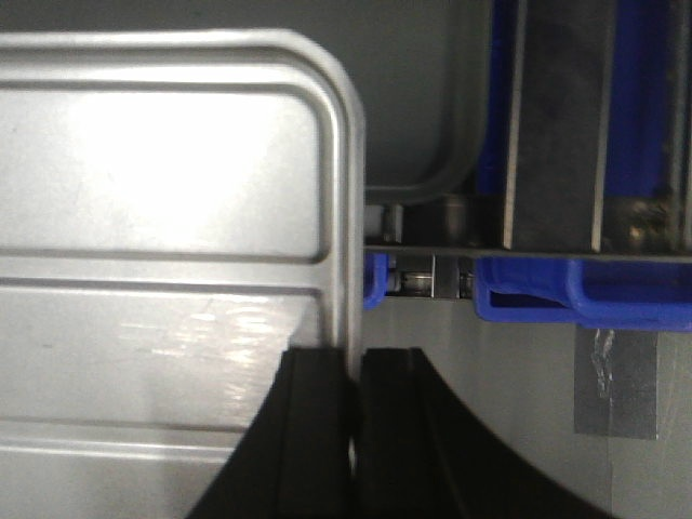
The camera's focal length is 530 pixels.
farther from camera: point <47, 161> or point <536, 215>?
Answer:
point <536, 215>
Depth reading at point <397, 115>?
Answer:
25.2 centimeters
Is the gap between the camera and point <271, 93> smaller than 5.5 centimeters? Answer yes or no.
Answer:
no
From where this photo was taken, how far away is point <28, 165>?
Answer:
12.1 centimeters
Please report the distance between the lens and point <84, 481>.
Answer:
13.6 centimeters
